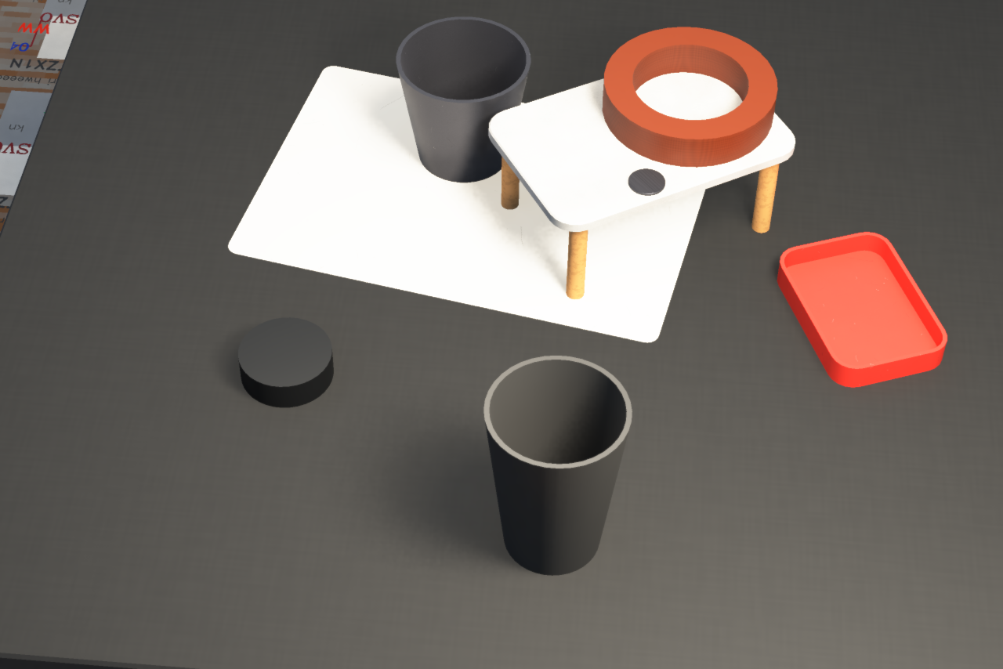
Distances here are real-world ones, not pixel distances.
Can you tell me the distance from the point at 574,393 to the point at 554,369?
0.021 m

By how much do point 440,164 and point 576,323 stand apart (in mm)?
162

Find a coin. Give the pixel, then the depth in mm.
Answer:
(646, 182), 1260 mm

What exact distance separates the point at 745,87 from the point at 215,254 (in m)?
0.369

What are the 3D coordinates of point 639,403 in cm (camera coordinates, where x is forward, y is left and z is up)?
(123.7, -8.6, -4.3)

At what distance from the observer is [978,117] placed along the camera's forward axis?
1.423 metres

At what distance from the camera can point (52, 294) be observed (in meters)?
1.294

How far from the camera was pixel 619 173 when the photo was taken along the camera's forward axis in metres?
1.268

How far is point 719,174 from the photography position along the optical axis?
1269mm

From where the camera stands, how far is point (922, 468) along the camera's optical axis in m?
1.203

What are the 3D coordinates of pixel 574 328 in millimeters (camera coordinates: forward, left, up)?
(1279, -47, 4)

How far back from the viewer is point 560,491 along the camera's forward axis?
3.521ft

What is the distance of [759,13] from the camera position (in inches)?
59.14

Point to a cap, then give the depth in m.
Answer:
(286,362), 1.229 m

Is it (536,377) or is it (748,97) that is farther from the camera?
(748,97)

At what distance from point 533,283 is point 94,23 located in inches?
16.61

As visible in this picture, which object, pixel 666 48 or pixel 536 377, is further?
pixel 666 48

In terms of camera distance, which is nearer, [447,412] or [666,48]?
[447,412]

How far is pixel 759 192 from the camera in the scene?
1.316m
